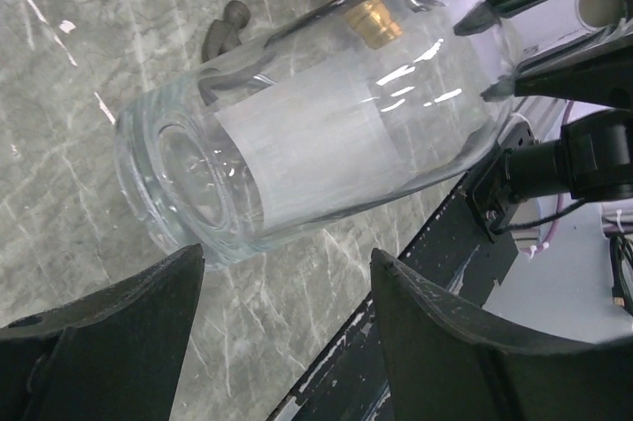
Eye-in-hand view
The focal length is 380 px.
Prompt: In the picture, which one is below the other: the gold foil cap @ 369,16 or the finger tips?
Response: the finger tips

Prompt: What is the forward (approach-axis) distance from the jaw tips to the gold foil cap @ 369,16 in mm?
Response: 65 mm

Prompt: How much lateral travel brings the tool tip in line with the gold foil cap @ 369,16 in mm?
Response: right by 31 mm

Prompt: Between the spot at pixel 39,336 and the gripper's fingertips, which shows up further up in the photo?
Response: the gripper's fingertips

